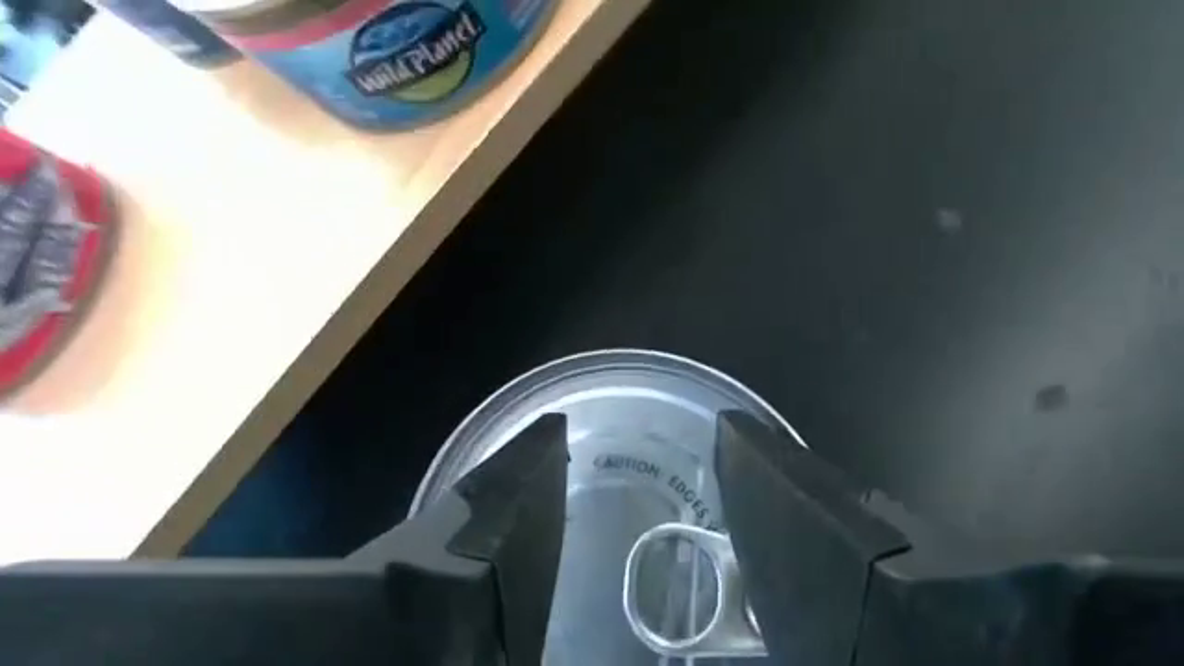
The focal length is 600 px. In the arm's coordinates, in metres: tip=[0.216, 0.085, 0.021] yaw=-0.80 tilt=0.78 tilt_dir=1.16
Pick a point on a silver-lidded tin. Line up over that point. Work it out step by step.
Silver-lidded tin: pixel (629, 393)
Where the gripper would land: (678, 460)
Gap right in the picture ≈ -0.010 m
Gap up in the picture ≈ 0.015 m
Picture right, in the arm's axes = (cos(yaw), sin(yaw)) = (cos(-0.80), sin(-0.80)) = (0.697, -0.717)
Picture up, in the arm's axes = (-sin(yaw), cos(yaw)) = (0.717, 0.697)
Move = gap right * picture right + gap up * picture up = -0.010 * (0.697, -0.717) + 0.015 * (0.717, 0.697) = (0.004, 0.018) m
New position = tip + move = (0.216, 0.085) + (0.004, 0.018) = (0.220, 0.103) m
Length of the move = sqrt(0.004^2 + 0.018^2) = 0.018 m
Lined up already (within 0.02 m)? 0.018 < 0.02, so yes
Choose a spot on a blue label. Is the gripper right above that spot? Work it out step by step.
Blue label: pixel (400, 47)
Where the gripper would land: (678, 460)
Gap right in the picture ≈ -0.044 m
Gap up in the picture ≈ 0.080 m
Picture right, in the arm's axes = (cos(yaw), sin(yaw)) = (cos(-0.80), sin(-0.80)) = (0.697, -0.717)
Picture up, in the arm's axes = (-sin(yaw), cos(yaw)) = (0.717, 0.697)
Move = gap right * picture right + gap up * picture up = -0.044 * (0.697, -0.717) + 0.080 * (0.717, 0.697) = (0.027, 0.087) m
New position = tip + move = (0.216, 0.085) + (0.027, 0.087) = (0.243, 0.172) m
Length of the move = sqrt(0.027^2 + 0.087^2) = 0.091 m
Lined up (within 0.02 m)? 0.091 >= 0.02, so no
